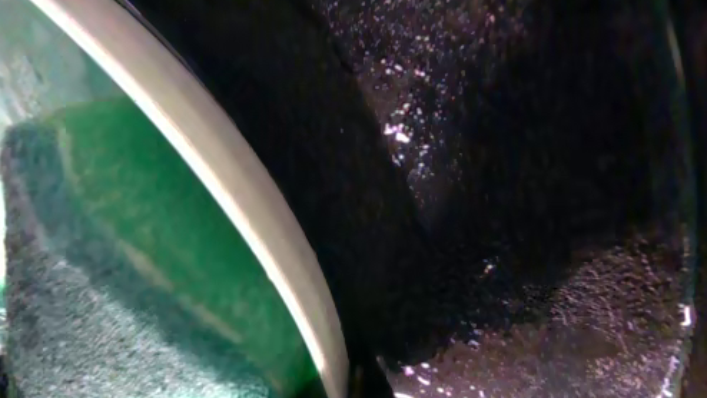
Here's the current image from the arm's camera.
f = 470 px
What is the distance between the camera and point <229, 85>? No need to be exact. Say it as you would aloud.
Eight centimetres
From the camera, how far is the sponge seen at <98, 301>? No need to be exact. Say it as you would aloud.
Eight centimetres
Point <72, 264> — depth? No need to be exact. Say it as you would aloud.
Eight centimetres
depth of point <123, 30>
No need to be exact. Say it as you would aloud.
Seven centimetres
From the camera, how far is point <120, 60>? No need to be exact. Say it as you would aloud.
Seven centimetres
Distance of point <653, 312> from camera < 4 centimetres?
No
